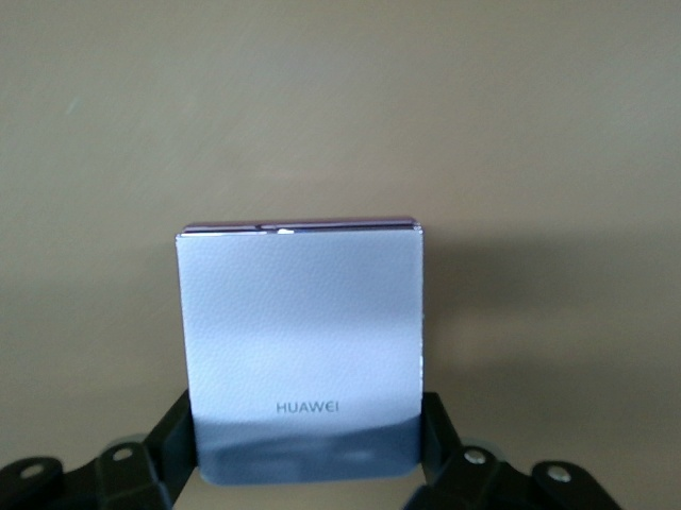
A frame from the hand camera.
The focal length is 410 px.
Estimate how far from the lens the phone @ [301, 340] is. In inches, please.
Roughly 5.1 in.
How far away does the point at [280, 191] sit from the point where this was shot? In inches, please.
That's 6.7 in.
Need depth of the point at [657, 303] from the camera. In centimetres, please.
Roughly 17.2 cm.
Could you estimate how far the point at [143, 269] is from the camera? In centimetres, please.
17.6 cm or so.
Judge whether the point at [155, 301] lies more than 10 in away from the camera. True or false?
False.
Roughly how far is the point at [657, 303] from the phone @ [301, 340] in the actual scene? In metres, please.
Best guess: 0.152 m.
